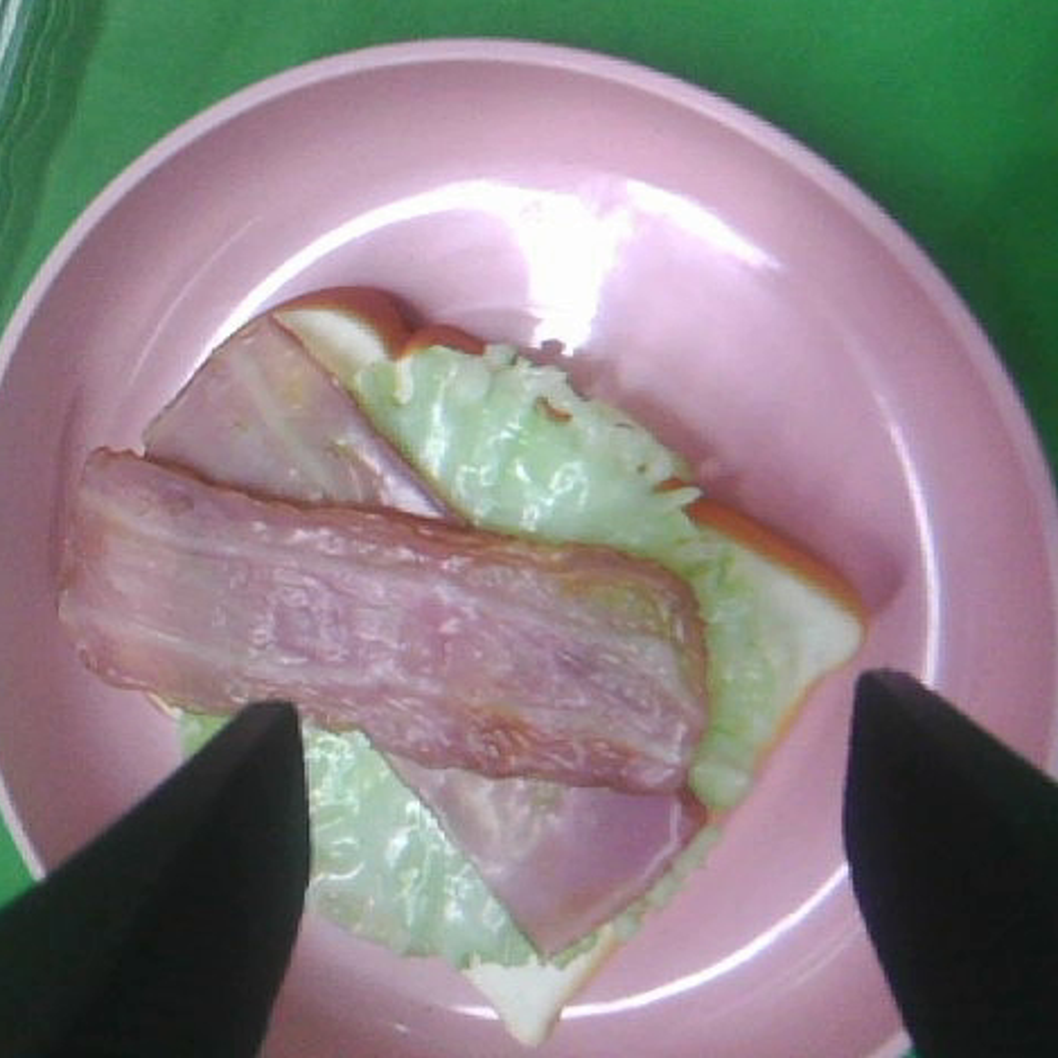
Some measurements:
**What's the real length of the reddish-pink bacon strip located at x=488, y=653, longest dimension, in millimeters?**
129 mm

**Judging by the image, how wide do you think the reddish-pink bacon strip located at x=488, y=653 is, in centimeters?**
4.2 cm

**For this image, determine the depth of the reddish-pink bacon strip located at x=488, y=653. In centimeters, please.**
20.0 cm

